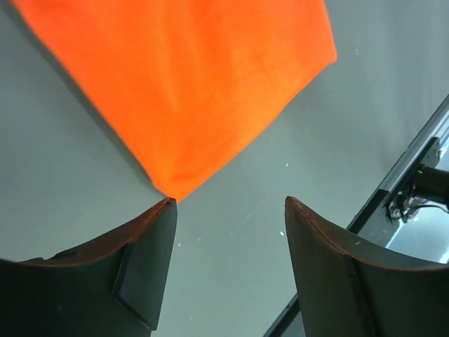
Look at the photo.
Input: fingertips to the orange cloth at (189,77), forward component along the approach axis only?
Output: Around 0.099m.
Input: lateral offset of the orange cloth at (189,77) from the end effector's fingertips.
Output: 0.030m to the left.
